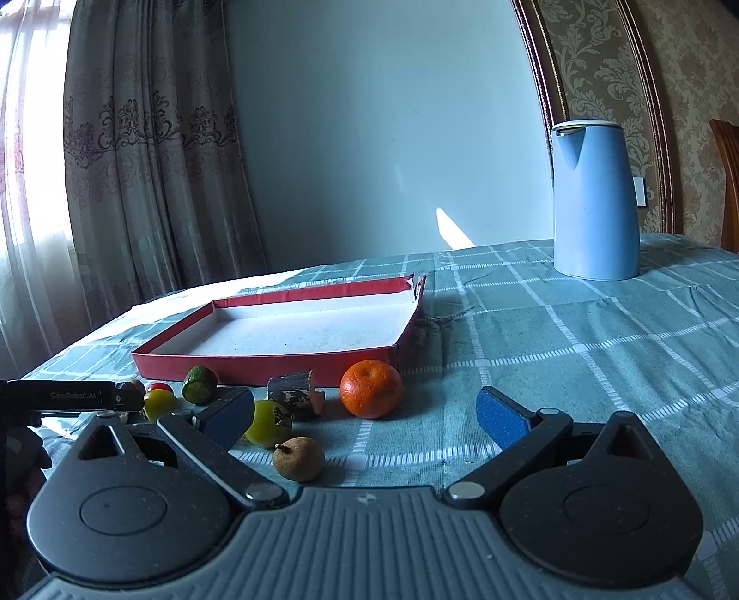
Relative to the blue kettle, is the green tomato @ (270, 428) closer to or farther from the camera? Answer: closer
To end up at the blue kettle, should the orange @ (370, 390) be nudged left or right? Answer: right
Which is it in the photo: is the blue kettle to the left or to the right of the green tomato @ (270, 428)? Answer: right
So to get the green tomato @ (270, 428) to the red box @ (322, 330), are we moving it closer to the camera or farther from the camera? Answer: farther
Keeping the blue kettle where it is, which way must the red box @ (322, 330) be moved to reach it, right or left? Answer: right
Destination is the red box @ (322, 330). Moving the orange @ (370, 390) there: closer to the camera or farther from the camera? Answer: farther
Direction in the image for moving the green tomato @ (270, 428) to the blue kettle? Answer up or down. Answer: up
